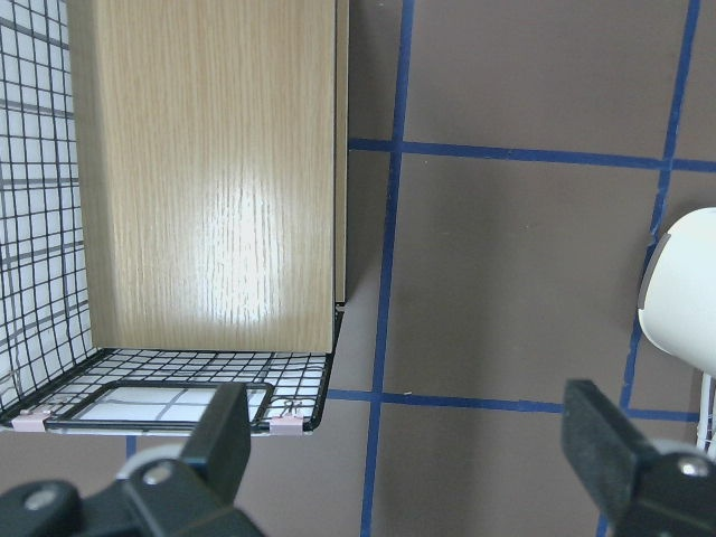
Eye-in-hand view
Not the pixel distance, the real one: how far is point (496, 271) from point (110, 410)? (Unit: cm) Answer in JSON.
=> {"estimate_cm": 33.6}
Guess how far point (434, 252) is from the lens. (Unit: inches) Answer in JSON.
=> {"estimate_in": 18.9}
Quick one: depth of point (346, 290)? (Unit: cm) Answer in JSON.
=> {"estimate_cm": 48.1}
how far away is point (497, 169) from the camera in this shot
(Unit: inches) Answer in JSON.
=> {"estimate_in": 18.6}
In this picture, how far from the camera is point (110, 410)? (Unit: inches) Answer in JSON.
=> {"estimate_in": 13.6}
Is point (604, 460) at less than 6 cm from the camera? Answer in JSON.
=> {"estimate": false}
